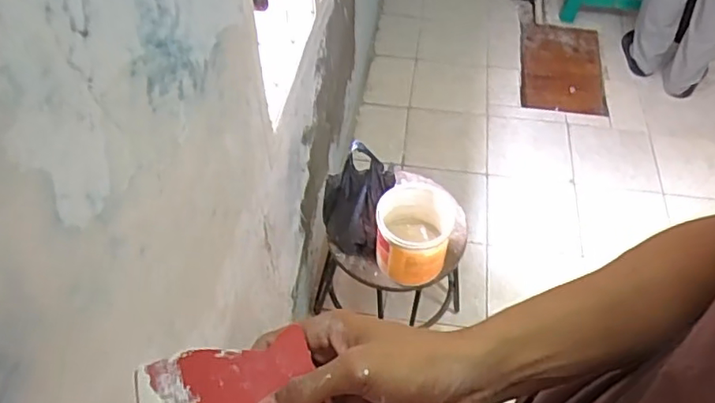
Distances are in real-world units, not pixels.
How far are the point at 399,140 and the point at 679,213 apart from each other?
3.215 ft

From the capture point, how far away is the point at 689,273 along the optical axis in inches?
15.10

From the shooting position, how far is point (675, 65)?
2.293 meters

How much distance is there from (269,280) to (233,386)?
81.3 cm

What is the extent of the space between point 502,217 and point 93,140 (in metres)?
1.622

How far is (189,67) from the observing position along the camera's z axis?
0.659m

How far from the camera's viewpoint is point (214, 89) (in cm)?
74.4

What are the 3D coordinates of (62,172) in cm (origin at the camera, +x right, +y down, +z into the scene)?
(-23.2, -2.3, 45.0)

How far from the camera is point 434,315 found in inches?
62.53

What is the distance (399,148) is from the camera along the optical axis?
2127 millimetres

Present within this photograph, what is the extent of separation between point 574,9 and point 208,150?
2.310 metres

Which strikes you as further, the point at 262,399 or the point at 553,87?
the point at 553,87

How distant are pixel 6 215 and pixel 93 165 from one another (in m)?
0.102

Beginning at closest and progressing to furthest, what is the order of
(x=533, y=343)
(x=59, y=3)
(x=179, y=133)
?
(x=533, y=343), (x=59, y=3), (x=179, y=133)

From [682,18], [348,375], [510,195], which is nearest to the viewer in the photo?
[348,375]

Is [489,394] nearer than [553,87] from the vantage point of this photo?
Yes

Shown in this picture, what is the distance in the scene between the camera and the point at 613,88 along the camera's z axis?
7.303 feet

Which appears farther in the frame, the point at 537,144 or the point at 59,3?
the point at 537,144

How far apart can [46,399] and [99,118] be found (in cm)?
23.8

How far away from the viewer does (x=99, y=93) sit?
0.484 meters

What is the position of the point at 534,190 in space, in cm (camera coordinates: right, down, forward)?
(62.4, -4.0, 201.0)

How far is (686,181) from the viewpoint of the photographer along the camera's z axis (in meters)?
1.930

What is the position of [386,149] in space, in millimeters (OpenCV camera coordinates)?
(107, -192, 2124)
